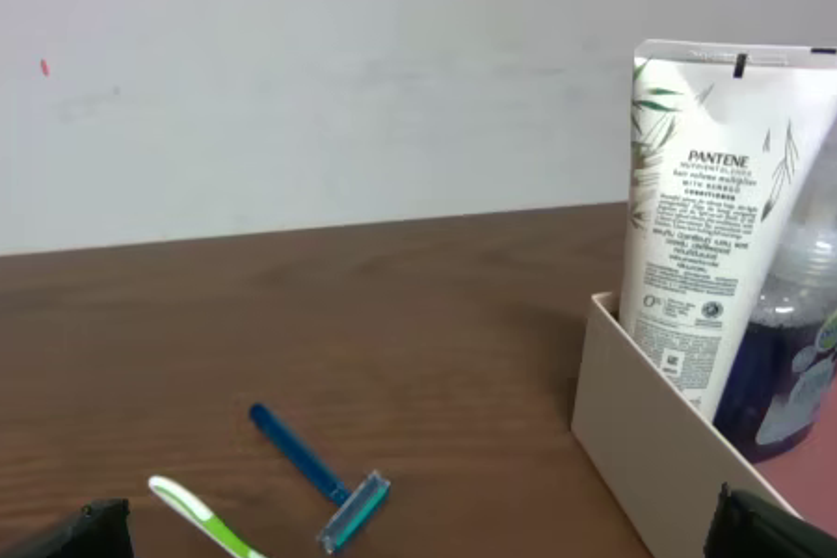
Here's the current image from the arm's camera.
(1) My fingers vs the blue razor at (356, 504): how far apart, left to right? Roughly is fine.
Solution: Best guess: 1 in to the left.
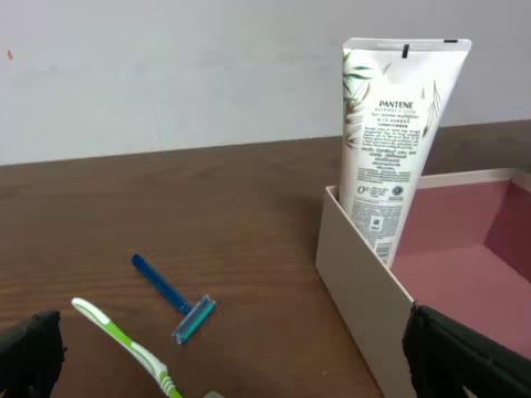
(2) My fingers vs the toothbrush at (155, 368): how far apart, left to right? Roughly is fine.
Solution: Best guess: 2 in to the left.
